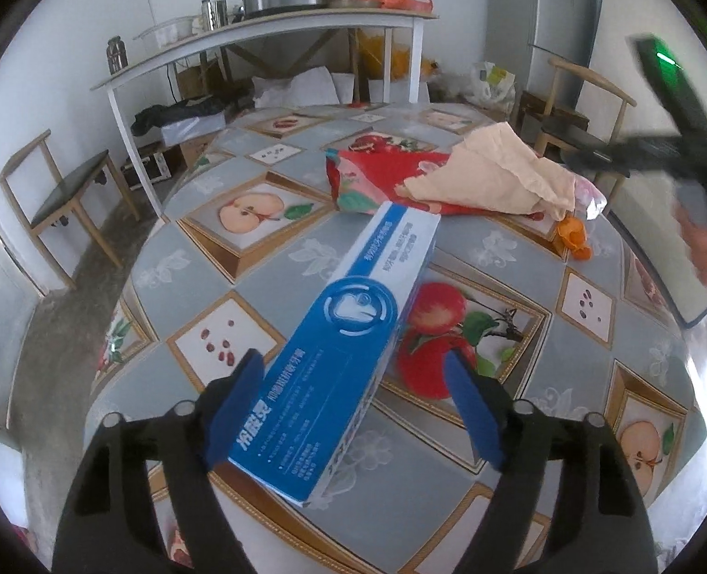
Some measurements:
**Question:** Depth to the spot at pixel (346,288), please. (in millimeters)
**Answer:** About 156 mm.

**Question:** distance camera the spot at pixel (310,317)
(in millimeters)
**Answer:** Its depth is about 145 mm.

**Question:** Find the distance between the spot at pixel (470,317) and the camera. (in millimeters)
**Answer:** 182 mm.

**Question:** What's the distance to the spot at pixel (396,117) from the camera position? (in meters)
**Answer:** It's 0.455 m away.

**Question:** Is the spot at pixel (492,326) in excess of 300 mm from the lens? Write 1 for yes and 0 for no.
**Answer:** 0

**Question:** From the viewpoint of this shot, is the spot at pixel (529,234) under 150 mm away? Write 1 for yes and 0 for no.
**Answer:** 0

